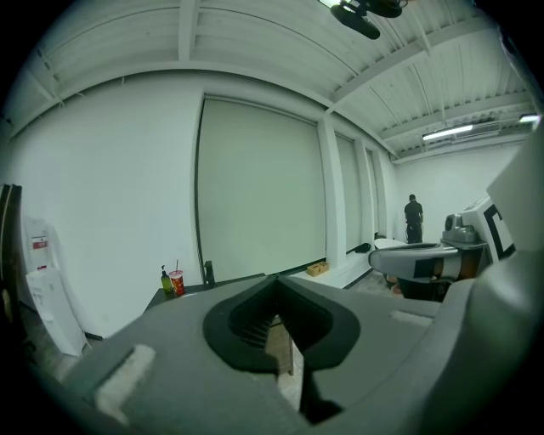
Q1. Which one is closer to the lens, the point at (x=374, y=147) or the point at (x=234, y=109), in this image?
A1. The point at (x=234, y=109).

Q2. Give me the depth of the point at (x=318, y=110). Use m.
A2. 1.37 m.

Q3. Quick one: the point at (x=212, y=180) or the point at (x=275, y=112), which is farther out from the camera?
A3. The point at (x=275, y=112).

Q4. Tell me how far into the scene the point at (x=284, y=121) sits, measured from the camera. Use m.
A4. 1.34 m.

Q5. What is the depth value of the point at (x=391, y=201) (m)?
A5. 2.39 m.

